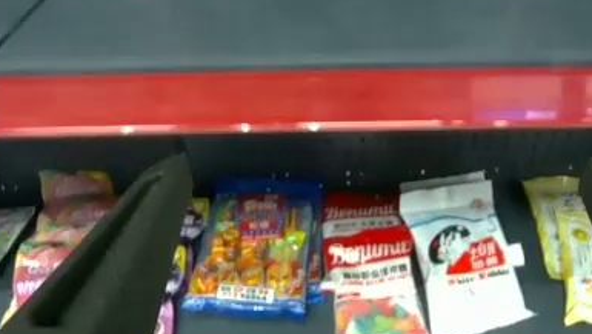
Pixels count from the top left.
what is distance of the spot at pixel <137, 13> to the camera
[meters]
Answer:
0.422 m or so.
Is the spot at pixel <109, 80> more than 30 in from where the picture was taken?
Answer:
No.
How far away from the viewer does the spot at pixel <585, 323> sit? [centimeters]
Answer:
Its depth is about 60.8 cm.
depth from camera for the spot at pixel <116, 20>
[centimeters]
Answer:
Close to 41.4 cm.
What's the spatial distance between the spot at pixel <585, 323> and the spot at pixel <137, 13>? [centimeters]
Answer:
~62.5 cm
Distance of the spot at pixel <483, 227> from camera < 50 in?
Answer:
Yes.
